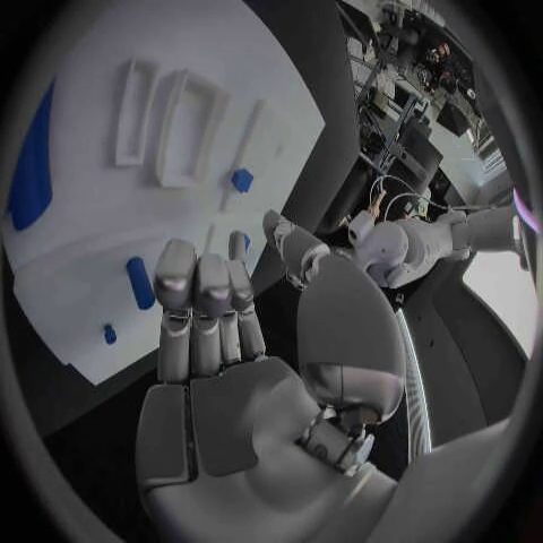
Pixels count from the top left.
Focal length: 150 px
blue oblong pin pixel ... <140, 282>
